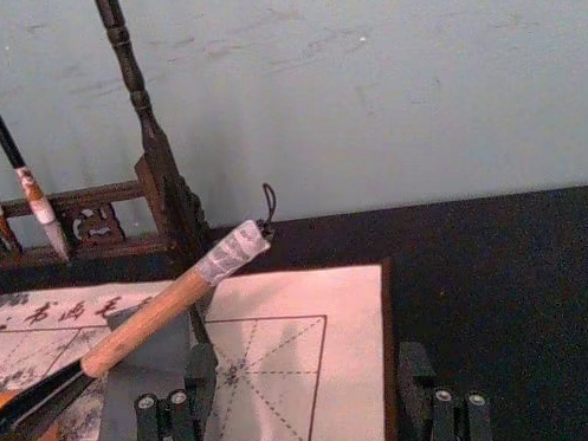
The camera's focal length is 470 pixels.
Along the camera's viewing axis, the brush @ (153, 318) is 205 mm out.
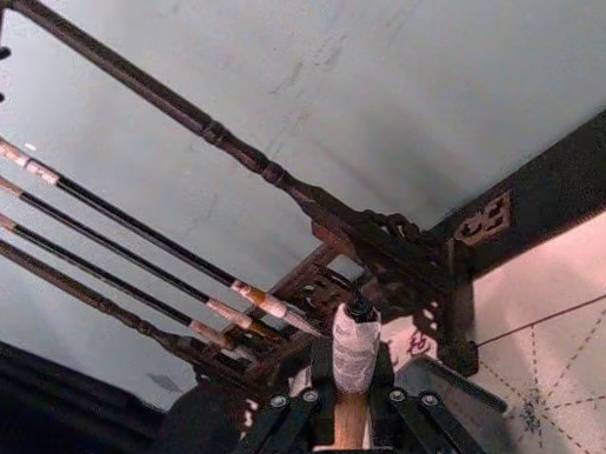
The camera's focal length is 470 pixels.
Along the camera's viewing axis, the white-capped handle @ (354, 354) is 142 mm out.
